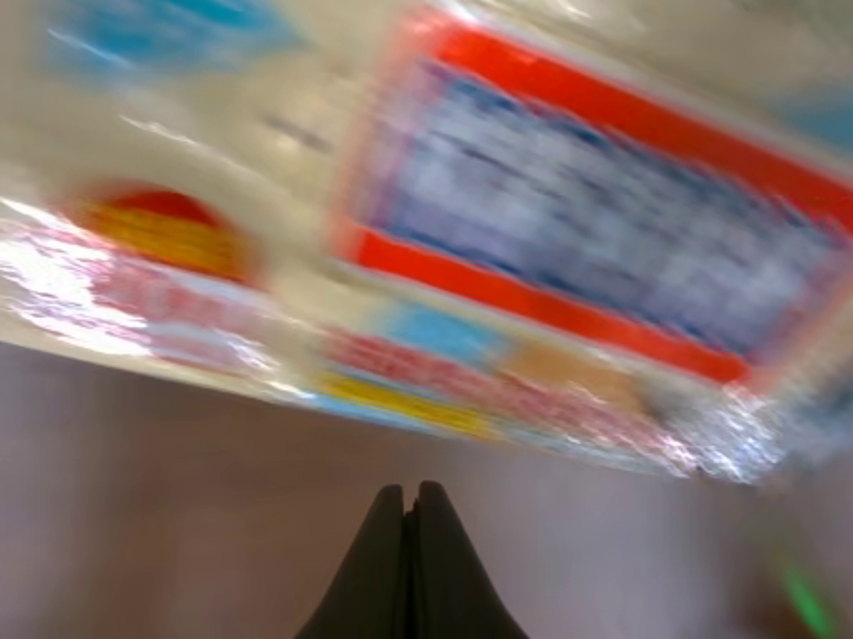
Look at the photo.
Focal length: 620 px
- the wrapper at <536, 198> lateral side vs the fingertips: Right
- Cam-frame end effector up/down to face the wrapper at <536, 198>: Up
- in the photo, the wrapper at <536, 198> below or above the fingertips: Above
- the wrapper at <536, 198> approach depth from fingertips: 6 cm
